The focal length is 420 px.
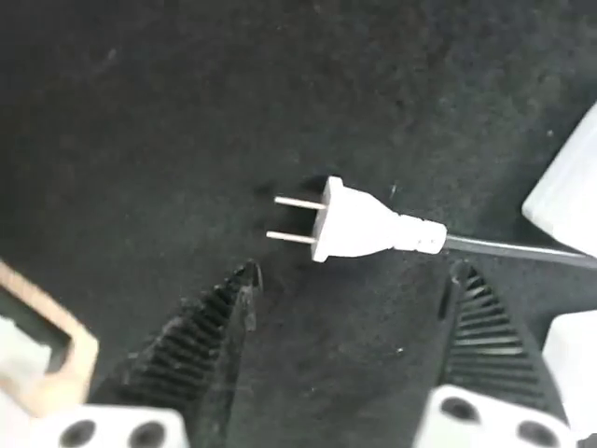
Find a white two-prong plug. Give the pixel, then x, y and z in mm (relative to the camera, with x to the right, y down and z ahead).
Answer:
[358,229], at (19, 3, 124)

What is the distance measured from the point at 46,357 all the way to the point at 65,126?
88 mm

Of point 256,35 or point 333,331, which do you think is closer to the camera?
point 256,35

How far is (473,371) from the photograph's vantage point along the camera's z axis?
3.35 inches

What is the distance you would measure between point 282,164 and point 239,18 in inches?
1.60

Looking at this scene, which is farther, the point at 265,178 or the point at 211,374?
the point at 265,178

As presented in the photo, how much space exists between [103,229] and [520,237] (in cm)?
13.6

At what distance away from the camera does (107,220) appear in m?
0.132

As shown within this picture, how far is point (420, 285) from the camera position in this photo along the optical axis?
0.148 m

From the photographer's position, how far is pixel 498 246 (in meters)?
0.143

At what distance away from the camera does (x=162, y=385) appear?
0.085 metres

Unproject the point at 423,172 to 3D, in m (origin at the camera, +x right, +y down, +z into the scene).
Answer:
(0.040, -0.014, 0.130)

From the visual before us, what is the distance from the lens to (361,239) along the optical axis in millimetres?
127

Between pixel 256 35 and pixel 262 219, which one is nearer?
pixel 256 35

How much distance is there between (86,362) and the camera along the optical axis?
157 millimetres

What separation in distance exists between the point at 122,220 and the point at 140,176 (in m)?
0.016

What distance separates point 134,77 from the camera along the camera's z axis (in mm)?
114

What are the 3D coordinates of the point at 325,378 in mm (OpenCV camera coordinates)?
(12, 62, 166)
